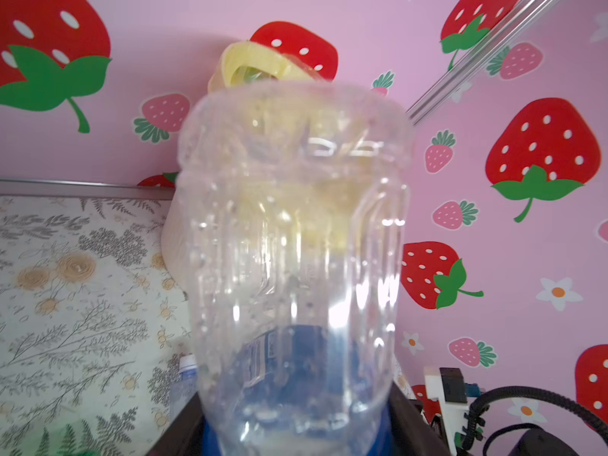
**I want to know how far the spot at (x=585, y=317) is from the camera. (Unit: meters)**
0.485

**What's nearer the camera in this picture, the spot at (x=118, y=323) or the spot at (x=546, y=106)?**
spot at (x=118, y=323)

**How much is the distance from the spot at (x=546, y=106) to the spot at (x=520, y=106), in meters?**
0.040

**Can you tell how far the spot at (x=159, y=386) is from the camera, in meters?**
0.333

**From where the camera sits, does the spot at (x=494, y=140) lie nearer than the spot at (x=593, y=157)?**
No.

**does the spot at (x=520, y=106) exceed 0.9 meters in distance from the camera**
No.

